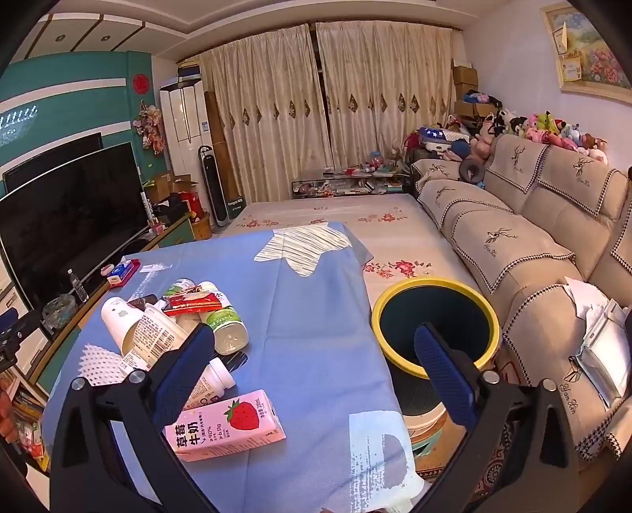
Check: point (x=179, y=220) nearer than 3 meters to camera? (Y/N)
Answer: Y.
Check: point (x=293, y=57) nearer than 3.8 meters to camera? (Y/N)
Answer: Y.
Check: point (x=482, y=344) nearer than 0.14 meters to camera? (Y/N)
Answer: N.
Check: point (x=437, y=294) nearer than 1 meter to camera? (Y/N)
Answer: Y.
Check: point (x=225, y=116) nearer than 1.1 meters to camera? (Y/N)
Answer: N.
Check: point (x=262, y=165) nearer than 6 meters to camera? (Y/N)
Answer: Y.
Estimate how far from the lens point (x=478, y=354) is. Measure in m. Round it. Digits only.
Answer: 0.3
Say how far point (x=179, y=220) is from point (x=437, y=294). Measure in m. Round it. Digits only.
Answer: 2.2
